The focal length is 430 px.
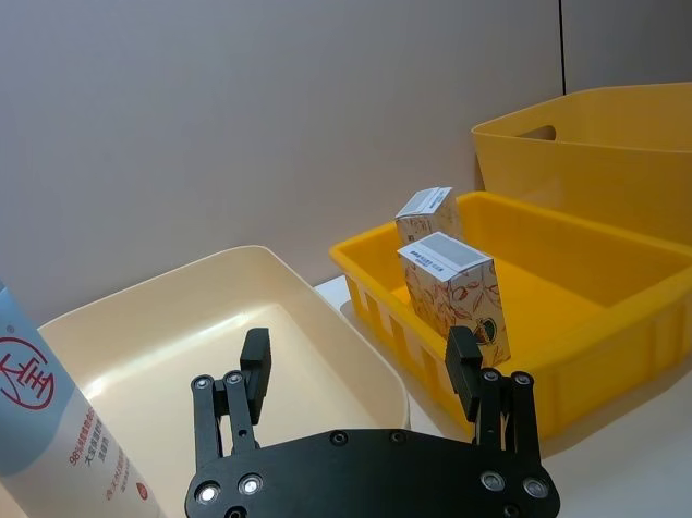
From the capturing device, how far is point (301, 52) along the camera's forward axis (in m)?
0.43

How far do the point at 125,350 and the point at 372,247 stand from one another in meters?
0.28

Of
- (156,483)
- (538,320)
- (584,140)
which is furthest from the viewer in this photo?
(584,140)

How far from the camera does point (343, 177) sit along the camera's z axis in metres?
0.49

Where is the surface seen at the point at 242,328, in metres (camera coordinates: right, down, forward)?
(-0.111, 0.074, 0.459)

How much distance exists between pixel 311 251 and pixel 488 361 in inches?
10.68

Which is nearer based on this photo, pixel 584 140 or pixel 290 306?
pixel 290 306

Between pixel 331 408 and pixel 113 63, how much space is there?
350 mm

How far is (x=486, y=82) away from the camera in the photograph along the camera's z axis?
518 millimetres

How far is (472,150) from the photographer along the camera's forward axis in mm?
543

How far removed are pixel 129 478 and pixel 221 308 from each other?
0.822 ft

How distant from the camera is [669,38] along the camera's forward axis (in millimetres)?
599

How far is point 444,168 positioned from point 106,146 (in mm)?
372

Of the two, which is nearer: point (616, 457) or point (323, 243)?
point (616, 457)

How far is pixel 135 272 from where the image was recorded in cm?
44.1

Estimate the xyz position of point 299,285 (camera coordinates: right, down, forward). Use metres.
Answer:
(-0.040, 0.023, 0.366)

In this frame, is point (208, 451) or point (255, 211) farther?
point (255, 211)

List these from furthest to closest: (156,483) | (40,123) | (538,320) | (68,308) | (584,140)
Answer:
1. (584,140)
2. (68,308)
3. (40,123)
4. (538,320)
5. (156,483)

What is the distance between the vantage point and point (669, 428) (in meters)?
0.24

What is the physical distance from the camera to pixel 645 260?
289 millimetres

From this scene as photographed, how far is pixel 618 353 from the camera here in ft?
0.79

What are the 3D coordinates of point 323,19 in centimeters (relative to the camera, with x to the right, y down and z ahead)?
(-2.3, -24.0, 42.7)

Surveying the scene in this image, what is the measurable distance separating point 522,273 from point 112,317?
408mm
